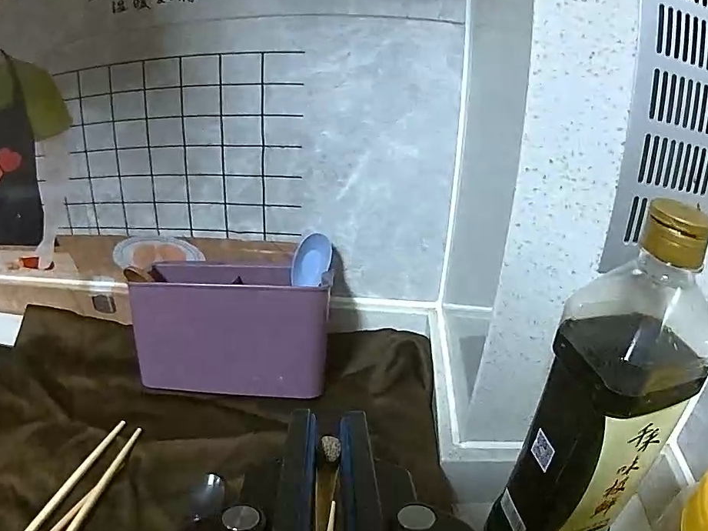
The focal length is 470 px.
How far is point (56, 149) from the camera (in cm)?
45.3
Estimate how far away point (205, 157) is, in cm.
44.6
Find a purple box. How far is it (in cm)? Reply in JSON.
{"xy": [231, 328], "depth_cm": 40.7}
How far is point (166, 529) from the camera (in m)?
0.312
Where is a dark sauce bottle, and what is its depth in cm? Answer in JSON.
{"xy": [600, 397], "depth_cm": 19.1}
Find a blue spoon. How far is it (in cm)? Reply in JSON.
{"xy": [312, 258], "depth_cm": 45.3}
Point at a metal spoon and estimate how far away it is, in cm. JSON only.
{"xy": [208, 493], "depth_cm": 33.8}
